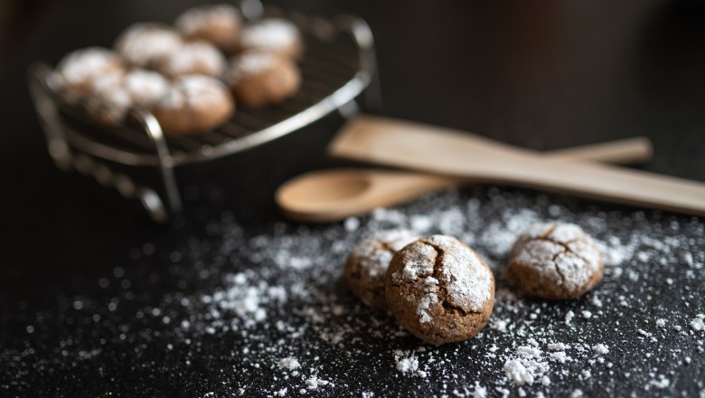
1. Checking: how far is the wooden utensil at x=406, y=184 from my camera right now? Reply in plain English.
From where the picture was taken, the wooden utensil at x=406, y=184 is about 52.7cm away.
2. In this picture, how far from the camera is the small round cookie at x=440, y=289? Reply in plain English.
From where the picture was taken, the small round cookie at x=440, y=289 is about 42.7cm away.
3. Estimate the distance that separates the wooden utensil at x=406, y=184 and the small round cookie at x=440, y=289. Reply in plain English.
A straight line from the wooden utensil at x=406, y=184 to the small round cookie at x=440, y=289 would be 11.0cm long.
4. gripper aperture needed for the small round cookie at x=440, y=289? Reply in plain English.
The span of the small round cookie at x=440, y=289 from edge to edge is 4.3cm.
